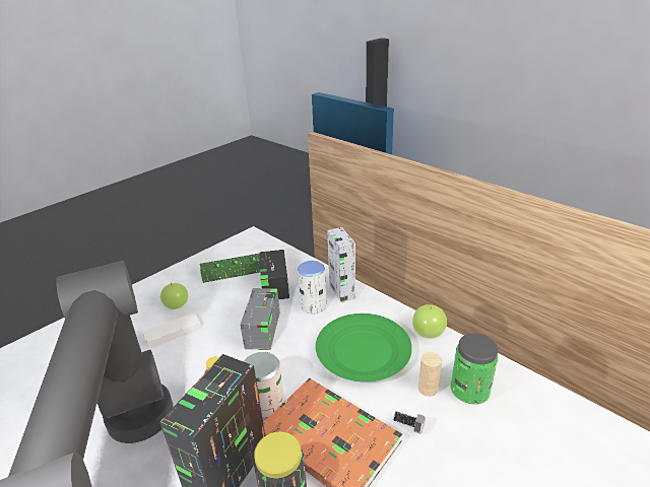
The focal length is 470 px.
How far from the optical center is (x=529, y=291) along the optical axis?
1243mm

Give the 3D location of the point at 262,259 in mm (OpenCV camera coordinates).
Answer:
(-167, 42, 1257)

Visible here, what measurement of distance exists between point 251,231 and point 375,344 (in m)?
0.639

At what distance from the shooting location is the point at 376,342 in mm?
1073

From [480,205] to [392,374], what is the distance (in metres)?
0.535

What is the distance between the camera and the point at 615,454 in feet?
2.703

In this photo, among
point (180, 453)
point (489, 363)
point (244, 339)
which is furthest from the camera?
point (244, 339)

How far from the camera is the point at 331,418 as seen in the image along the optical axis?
0.883m

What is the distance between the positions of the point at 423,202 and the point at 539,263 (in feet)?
1.178

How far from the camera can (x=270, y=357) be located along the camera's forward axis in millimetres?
899

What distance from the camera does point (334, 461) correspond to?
80.9cm

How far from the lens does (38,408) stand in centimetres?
58.9

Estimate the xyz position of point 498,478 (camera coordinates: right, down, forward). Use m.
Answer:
(0.292, 0.397, 0.794)

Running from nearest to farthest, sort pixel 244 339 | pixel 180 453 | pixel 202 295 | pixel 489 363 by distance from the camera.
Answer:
pixel 180 453, pixel 489 363, pixel 244 339, pixel 202 295

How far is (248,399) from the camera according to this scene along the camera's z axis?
759mm

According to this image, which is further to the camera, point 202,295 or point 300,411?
point 202,295

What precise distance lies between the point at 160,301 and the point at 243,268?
0.232 meters

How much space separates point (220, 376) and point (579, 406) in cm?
68.7

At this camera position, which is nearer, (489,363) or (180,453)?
(180,453)

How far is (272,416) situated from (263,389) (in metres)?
0.065

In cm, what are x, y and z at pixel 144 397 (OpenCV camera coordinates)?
(-32.5, 27.7, 84.8)

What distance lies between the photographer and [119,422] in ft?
2.873

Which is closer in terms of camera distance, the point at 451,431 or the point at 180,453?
the point at 180,453
